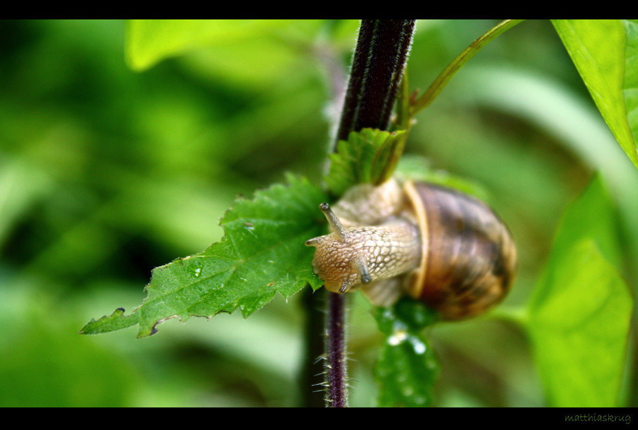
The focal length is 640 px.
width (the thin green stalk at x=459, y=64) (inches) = 0.1
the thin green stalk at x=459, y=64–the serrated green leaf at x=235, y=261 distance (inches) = 2.7
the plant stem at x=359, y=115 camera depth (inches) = 6.3
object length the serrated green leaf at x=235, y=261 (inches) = 2.6
